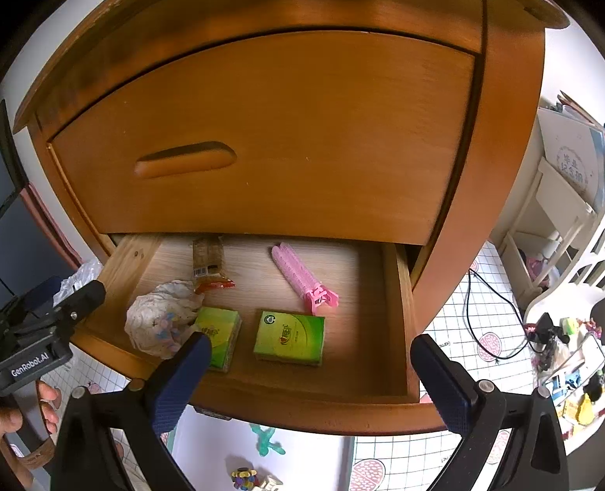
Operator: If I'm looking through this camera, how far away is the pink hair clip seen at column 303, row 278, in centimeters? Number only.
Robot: 27.0
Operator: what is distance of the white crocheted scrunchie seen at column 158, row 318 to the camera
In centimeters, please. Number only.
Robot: 21.6
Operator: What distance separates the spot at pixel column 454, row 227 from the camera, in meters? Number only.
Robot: 0.154
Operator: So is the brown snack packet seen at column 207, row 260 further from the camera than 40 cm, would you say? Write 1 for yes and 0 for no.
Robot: 0
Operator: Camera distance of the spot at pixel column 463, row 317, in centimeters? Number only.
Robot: 42.2
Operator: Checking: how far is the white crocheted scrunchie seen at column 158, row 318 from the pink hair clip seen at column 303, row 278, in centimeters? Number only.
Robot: 16.8
